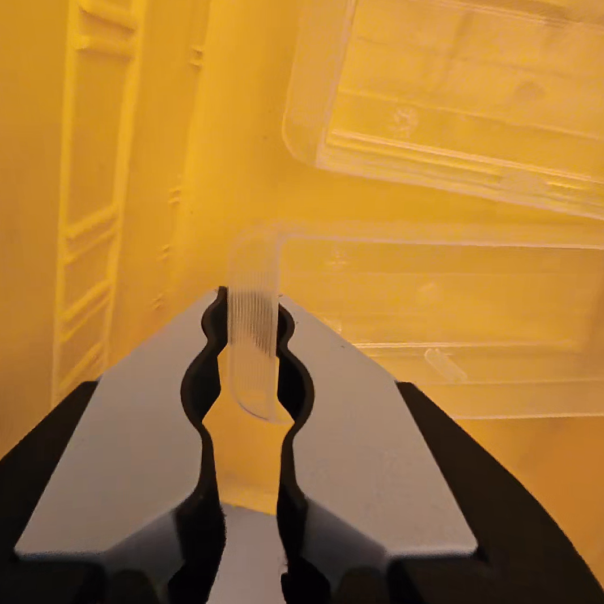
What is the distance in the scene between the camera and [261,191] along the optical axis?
0.174 m

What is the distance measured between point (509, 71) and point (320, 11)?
0.207ft

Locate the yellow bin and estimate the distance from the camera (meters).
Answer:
(121,23), 0.101 meters

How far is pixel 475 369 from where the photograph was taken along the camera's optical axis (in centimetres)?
18.6

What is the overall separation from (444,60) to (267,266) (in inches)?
3.64

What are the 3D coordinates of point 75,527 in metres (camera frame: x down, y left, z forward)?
(0.033, 0.034, 0.061)

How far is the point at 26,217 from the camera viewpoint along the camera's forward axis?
8.9cm

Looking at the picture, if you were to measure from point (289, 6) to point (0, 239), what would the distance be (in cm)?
11.8

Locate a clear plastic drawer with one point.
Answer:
(475, 329)

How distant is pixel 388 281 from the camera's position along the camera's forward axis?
180 millimetres

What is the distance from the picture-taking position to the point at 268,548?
10.19 inches

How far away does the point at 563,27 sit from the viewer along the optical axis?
0.155 meters

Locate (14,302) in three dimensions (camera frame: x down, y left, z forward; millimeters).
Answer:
(0, 63, 93)

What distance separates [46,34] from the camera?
8.1 cm

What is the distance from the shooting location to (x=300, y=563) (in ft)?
0.807
